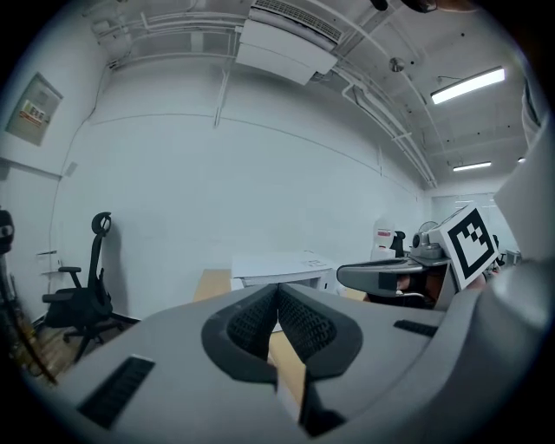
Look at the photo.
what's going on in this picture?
a wide fisheye view from a gripper shows a room with plain white walls, an office chair on the left, a white table-like object in the middle and pipes along the ceiling.

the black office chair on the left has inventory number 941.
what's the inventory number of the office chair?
the office chair's inventory number is 941.

distance camera the point seen at column 282, row 268
I'd estimate 1.5 feet.

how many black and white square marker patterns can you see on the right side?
just one

Compare the spot at column 313, row 199 with the spot at column 250, row 162: which one is closer to the camera?
Closer: the spot at column 250, row 162

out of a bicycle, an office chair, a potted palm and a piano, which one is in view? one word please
chair

